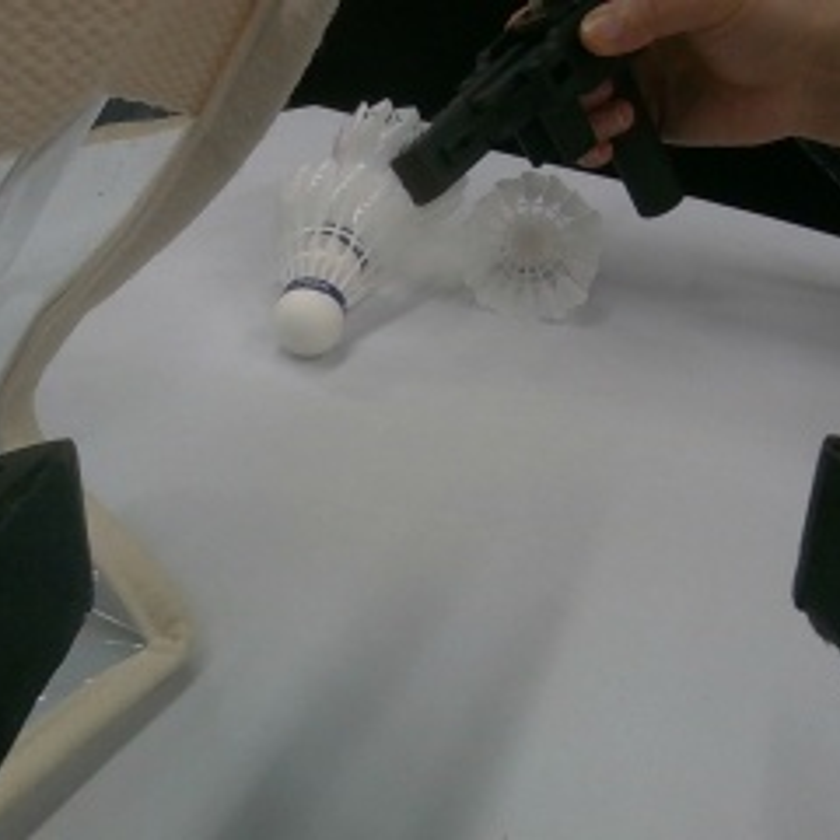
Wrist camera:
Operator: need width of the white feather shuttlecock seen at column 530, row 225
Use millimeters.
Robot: 59 mm wide.
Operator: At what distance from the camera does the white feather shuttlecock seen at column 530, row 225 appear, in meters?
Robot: Depth: 0.341 m.
